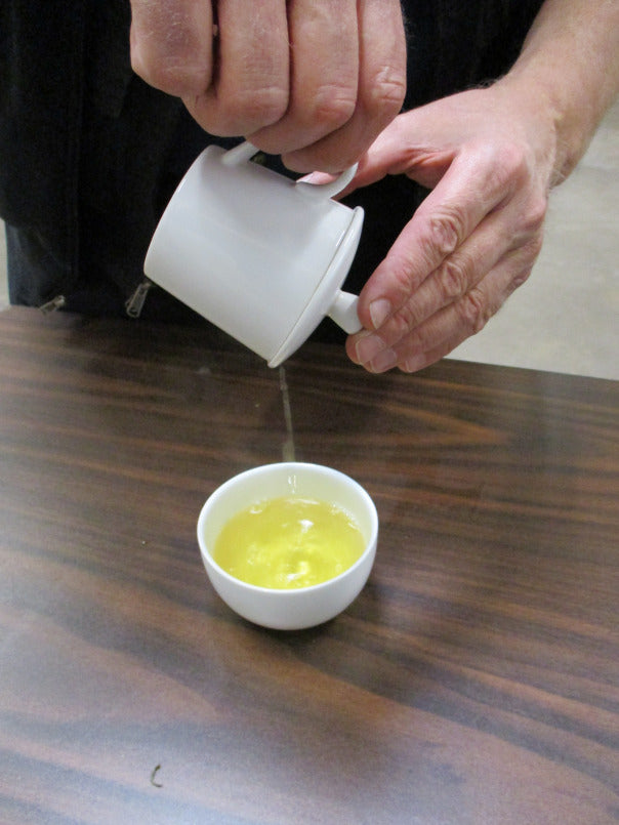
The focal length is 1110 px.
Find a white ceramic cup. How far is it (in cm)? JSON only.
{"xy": [257, 251], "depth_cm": 45.4}
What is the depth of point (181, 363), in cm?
65.4
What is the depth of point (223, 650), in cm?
46.3
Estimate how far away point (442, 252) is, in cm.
49.8
